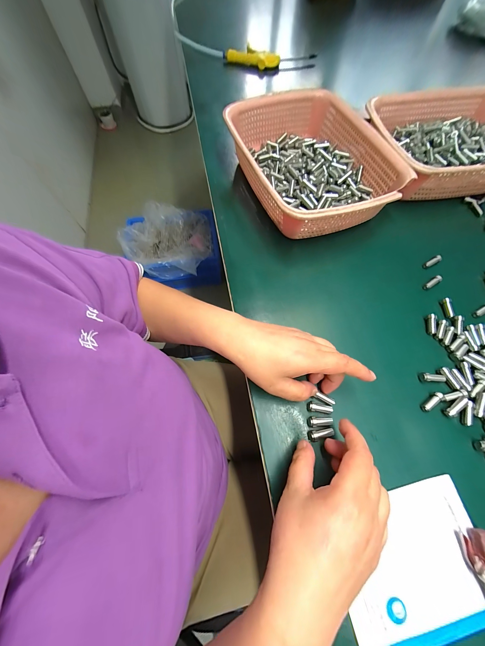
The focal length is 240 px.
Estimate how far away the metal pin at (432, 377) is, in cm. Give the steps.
Endpoints: (418, 377), (445, 378)
Real size ≈ 3.3 cm
Apparent size = √((445 - 418)² + (378 - 377)²) = 27 px
Depth = focal length × real size / apparent size = 240 × 3.3 / 27 = 29.3 cm
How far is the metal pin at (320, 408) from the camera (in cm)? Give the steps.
Endpoints: (306, 406), (333, 409)
Real size ≈ 3.0 cm
Apparent size = √((333 - 306)² + (409 - 406)²) = 27 px
Depth = focal length × real size / apparent size = 240 × 3.0 / 27 = 26.7 cm
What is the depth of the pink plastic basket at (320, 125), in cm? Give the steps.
Endpoints: (267, 94), (356, 226)
Real size ≈ 26.4 cm
Apparent size = √((356 - 267)² + (226 - 94)²) = 159 px
Depth = focal length × real size / apparent size = 240 × 26.4 / 159 = 39.8 cm
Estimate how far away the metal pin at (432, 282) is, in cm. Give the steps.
Endpoints: (423, 289), (441, 276)
Real size ≈ 3.3 cm
Apparent size = √((441 - 423)² + (289 - 276)²) = 22 px
Depth = focal length × real size / apparent size = 240 × 3.3 / 22 = 36.0 cm
